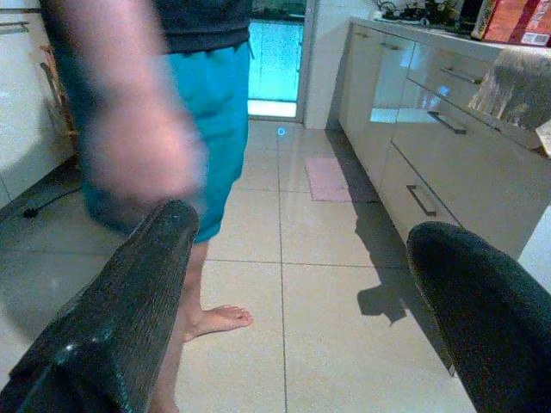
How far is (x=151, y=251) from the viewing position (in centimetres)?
7.4

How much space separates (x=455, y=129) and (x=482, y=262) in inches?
37.11

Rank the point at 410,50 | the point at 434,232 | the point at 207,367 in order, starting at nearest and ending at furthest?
the point at 434,232 → the point at 207,367 → the point at 410,50

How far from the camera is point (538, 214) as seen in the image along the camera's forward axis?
0.636 metres

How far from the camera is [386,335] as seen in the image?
0.966 metres

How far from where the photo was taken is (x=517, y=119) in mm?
669

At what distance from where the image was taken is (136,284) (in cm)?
6.5

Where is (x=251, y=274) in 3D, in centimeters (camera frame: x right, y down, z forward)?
(-8.4, 21.4, 111.7)

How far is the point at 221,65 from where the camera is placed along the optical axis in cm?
40.5

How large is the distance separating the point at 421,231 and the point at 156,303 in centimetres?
7.0

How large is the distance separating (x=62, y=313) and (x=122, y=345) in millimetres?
12

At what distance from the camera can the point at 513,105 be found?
2.248ft

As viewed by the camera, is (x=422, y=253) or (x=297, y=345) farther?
(x=297, y=345)

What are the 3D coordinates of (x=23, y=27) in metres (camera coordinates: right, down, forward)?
(-0.809, -0.568, 1.118)

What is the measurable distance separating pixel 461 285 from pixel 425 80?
115.2 cm

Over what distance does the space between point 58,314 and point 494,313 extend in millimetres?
81

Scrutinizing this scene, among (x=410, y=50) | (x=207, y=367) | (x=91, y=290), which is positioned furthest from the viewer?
(x=410, y=50)

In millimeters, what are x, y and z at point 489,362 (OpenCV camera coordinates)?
(43, 32, 71)

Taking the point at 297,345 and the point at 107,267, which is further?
the point at 297,345

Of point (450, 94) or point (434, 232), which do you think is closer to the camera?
point (434, 232)

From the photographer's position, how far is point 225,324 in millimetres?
935

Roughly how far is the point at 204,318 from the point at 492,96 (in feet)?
2.819

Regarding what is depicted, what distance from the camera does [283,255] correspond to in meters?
1.200
